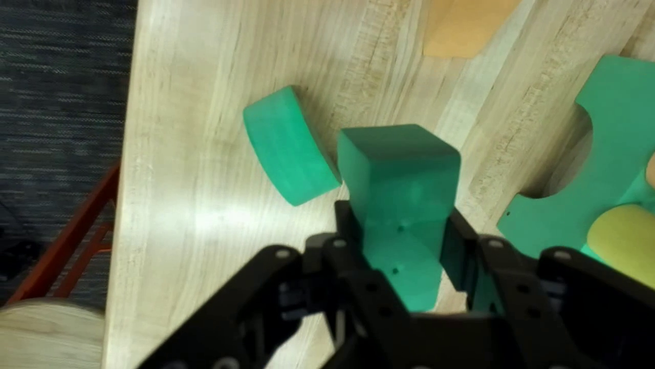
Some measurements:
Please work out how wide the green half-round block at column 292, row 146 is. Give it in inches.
1.5 in.

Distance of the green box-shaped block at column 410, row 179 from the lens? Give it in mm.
136 mm.

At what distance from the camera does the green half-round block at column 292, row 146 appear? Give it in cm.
23.1 cm.

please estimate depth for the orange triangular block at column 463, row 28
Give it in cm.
22.8 cm.

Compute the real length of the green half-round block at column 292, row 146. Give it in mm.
74 mm.

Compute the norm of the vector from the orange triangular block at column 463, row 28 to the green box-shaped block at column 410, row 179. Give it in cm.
14.1 cm.

